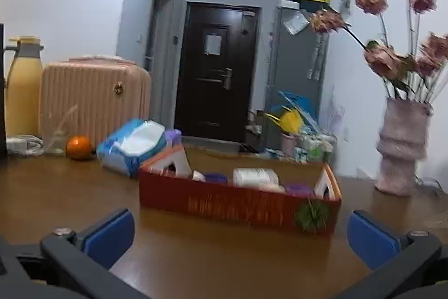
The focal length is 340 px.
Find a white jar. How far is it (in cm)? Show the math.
Location: (256, 176)
Opposite edges: (233, 177), (278, 177)
Size in the image = 278 − 233 = 45 px
Actual size ≈ 8.9 cm
Depth = focal length × actual size ÷ size in the image = 340 × 8.9 ÷ 45 = 67.2 cm
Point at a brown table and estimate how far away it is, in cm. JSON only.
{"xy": [17, 214], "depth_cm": 42.2}
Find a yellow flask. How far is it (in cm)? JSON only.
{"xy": [24, 97], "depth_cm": 81.5}
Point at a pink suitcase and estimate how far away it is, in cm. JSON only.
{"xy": [93, 97], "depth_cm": 79.7}
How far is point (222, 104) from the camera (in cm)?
512.0
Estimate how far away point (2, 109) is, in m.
0.661
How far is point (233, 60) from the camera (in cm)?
502.2
